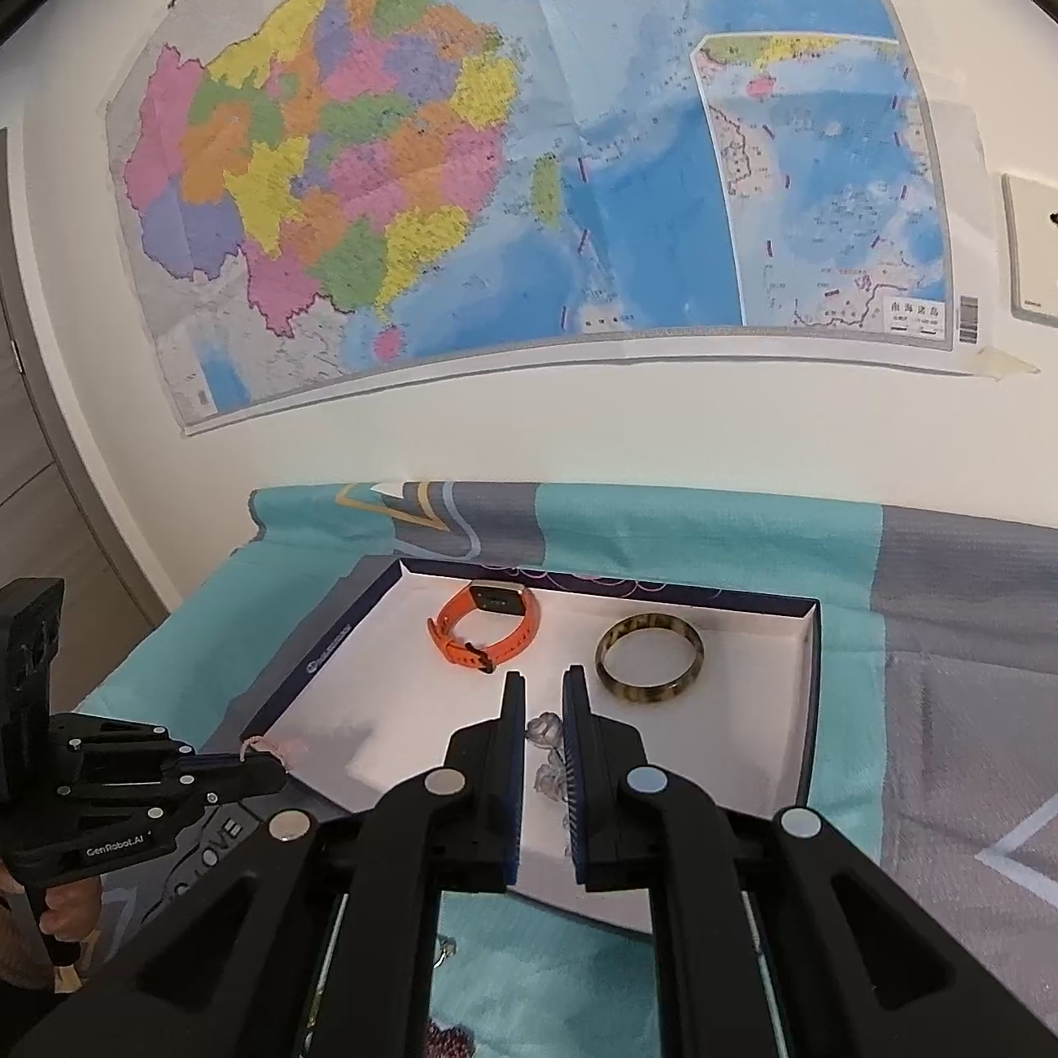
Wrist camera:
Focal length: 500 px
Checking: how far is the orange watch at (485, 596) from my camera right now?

~33.7 cm

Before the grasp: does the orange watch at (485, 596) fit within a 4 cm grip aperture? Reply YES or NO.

NO

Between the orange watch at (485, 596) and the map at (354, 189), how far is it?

~33.8 cm

